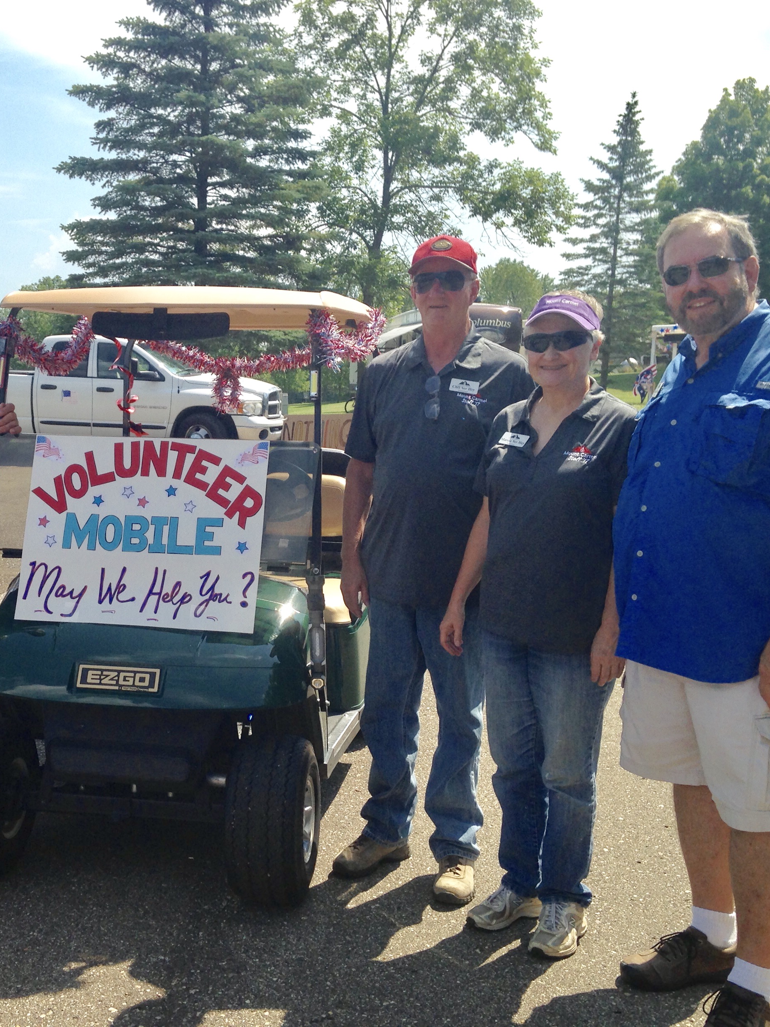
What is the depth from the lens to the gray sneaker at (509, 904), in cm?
352.7
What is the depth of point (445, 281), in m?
3.523
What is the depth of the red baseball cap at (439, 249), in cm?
353.0
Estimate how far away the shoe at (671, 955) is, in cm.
320.8
